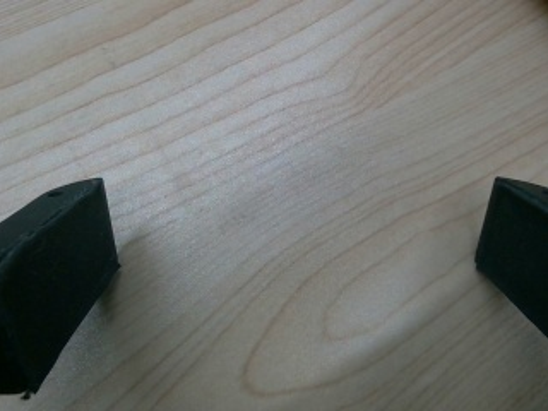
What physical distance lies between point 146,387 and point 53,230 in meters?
0.045

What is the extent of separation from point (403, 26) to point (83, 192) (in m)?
0.119

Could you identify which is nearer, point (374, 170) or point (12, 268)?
point (12, 268)

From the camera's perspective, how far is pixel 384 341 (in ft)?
0.303

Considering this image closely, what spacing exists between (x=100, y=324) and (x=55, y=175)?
0.046 metres

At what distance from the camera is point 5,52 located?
0.122 m

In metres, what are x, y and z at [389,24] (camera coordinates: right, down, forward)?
(0.041, -0.064, 0.132)

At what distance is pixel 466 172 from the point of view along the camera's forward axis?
0.365 feet

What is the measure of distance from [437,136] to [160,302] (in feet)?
0.311

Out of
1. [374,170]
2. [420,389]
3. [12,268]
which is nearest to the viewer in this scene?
[12,268]

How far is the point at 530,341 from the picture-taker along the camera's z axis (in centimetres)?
9.3

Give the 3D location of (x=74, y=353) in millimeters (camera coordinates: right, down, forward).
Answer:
(-48, 36, 90)

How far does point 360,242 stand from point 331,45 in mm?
70

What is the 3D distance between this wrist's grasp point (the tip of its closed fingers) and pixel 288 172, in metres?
0.006

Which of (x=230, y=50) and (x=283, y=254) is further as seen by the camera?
(x=230, y=50)

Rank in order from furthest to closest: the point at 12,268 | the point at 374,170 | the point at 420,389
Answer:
1. the point at 374,170
2. the point at 420,389
3. the point at 12,268

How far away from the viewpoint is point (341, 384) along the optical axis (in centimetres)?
8.8

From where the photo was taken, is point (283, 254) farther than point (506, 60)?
No

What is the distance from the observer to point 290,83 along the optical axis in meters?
0.121

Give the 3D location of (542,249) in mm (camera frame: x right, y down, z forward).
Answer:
(52, 8, 71)

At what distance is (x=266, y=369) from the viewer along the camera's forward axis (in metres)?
0.090

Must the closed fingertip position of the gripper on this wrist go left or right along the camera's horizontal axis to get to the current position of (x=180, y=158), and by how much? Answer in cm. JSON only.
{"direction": "left", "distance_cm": 3.2}

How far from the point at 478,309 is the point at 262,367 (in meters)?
0.058

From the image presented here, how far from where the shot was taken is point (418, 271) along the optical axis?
9.9cm

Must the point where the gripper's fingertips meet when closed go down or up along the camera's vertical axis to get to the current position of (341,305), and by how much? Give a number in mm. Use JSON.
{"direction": "down", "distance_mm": 30}

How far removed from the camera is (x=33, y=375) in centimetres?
6.1

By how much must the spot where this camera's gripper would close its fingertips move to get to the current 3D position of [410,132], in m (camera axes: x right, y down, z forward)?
(0.038, -0.018, 0.008)
